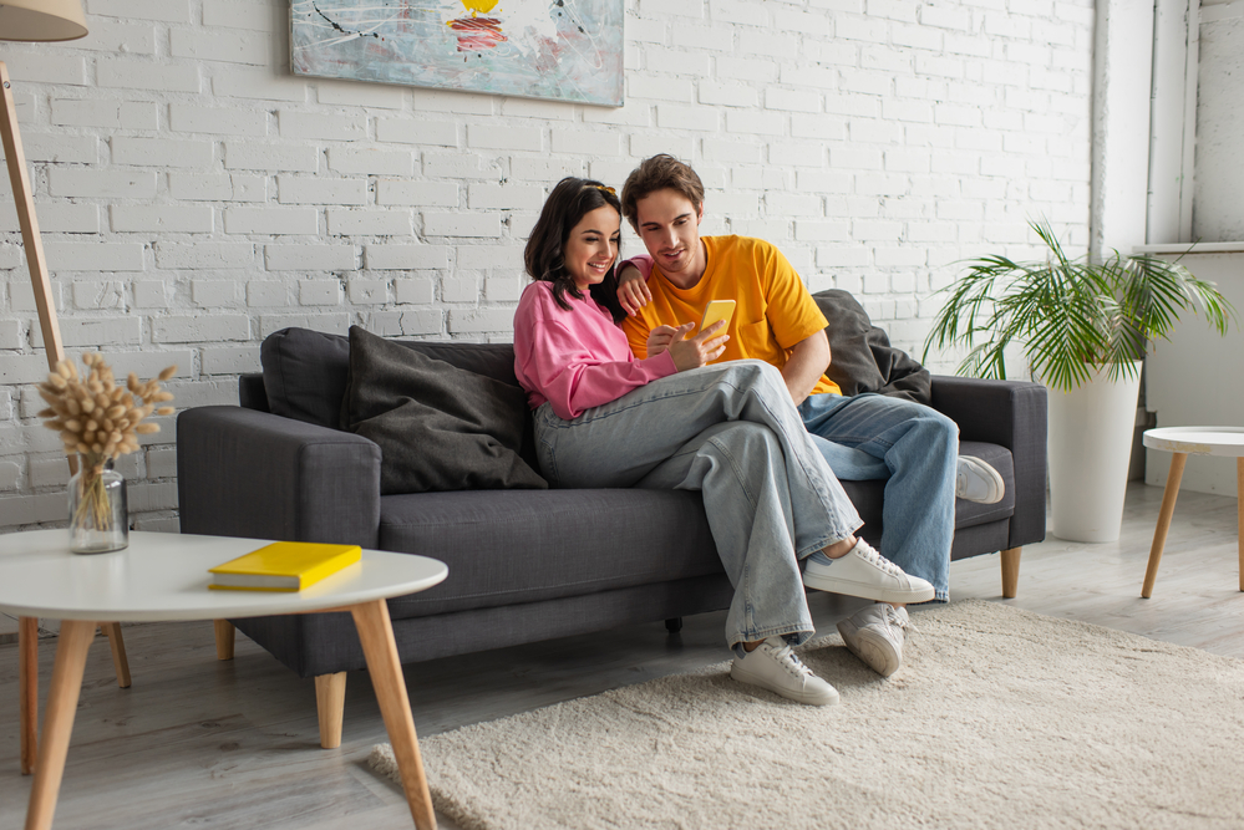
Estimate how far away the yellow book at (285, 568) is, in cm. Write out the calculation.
Edges: (217, 565), (348, 565)
Actual span ≈ 16.9 cm
Span in pixels = 348 − 217 = 131 px
Focal length ≈ 1020 px
Distance = focal length × actual span / span in pixels = 1020 × 16.9 / 131 = 131.6 cm
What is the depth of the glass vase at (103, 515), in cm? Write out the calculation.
Edges: (85, 455), (88, 553)
Actual span ≈ 14.3 cm
Span in pixels = √((88 − 85)² + (553 − 455)²) = 98 px
Distance = focal length × actual span / span in pixels = 1020 × 14.3 / 98 = 148.8 cm
